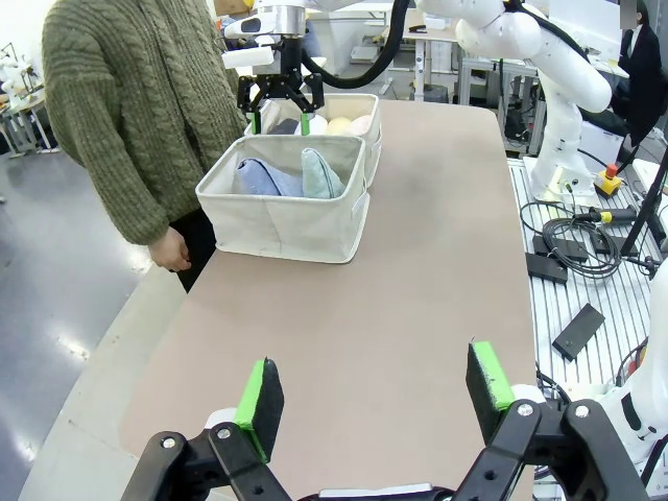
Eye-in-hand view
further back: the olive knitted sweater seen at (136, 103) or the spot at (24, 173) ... The spot at (24, 173).
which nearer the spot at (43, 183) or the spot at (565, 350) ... The spot at (565, 350).
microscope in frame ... False.
